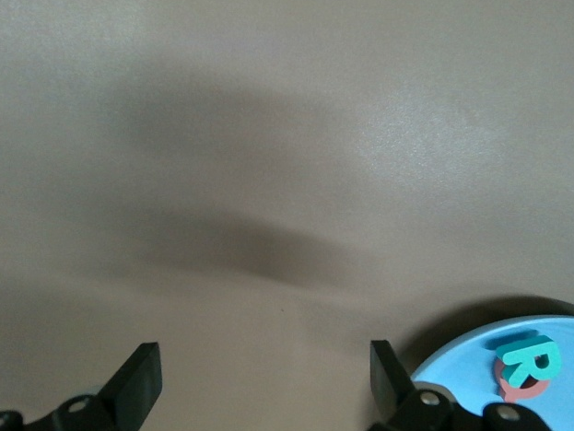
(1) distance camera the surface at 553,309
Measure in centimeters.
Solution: 22.6 cm
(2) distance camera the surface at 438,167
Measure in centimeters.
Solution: 20.9 cm
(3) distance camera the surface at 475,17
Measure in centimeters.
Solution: 19.0 cm
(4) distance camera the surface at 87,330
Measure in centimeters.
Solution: 24.7 cm
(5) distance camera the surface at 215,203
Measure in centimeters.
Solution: 22.2 cm
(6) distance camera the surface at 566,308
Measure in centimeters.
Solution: 22.6 cm
